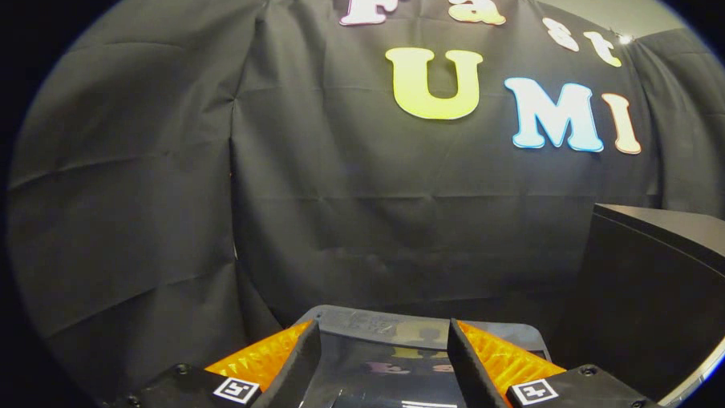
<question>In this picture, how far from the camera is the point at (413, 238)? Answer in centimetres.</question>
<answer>The depth is 80.1 centimetres.</answer>
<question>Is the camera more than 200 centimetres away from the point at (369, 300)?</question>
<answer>no</answer>
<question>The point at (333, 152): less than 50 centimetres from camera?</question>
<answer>no</answer>
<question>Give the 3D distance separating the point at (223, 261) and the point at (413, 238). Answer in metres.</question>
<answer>Roughly 0.581 metres.</answer>
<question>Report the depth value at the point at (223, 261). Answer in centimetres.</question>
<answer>The depth is 66.2 centimetres.</answer>
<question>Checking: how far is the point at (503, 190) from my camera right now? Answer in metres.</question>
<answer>Depth: 0.752 metres.</answer>
